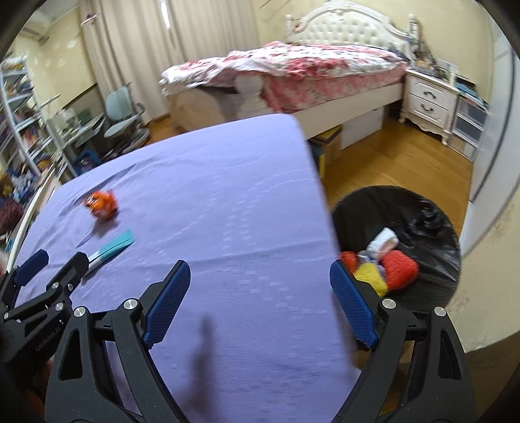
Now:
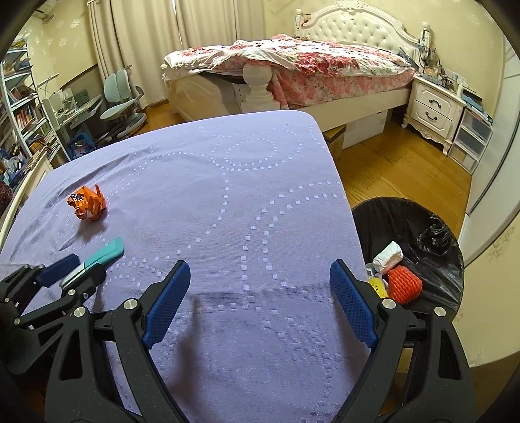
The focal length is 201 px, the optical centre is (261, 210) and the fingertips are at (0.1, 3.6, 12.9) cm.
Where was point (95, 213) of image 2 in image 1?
[108, 212]
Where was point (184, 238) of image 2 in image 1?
[182, 222]
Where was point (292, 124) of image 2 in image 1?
[274, 126]
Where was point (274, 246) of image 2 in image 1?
[252, 221]
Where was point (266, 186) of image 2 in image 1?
[247, 177]
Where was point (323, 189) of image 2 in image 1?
[294, 176]
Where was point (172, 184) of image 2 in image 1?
[172, 184]
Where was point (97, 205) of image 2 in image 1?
[110, 206]
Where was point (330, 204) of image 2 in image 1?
[298, 187]
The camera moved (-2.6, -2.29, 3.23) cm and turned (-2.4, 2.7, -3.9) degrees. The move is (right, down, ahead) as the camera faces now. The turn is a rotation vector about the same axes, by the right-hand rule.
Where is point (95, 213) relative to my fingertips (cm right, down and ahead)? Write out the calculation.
Same point in image 1: (108, 212)
Lens distortion: too large to triangulate
Depth ≈ 17.0 cm
Right of the camera ≈ -18.8 cm
Down from the camera ≈ 0.4 cm
Offset = (right, down, depth) - fingertips = (-18.8, 0.4, 17.0) - (0.1, 3.6, 12.9) = (-18.9, -3.2, 4.1) cm
Between the fingers? no
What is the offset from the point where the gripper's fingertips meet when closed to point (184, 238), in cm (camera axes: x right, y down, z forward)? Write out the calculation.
Same point in image 1: (182, 222)
Lens distortion: small
With the camera's turn undone = (182, 222) rotated by (2.4, -2.7, 3.9) degrees = (171, 208)
Shift in y = 208 - 238 = -30 px
Pixels from centre = 208 - 210 = -2 px
Depth = (focal length * move down - pixels from centre * move ahead) / shift = (201 * (-2.29) - (-2) * 3.23) / (-30) = (-460.29 - (-6.46)) / (-30) = -453.83 / (-30) = 15.1 cm
Right of the camera ≈ -6.1 cm
Down from the camera ≈ 2.2 cm
Offset = (right, down, depth) - fingertips = (-6.1, 2.2, 15.1) - (0.1, 3.6, 12.9) = (-6.2, -1.4, 2.2) cm
Between the fingers? no
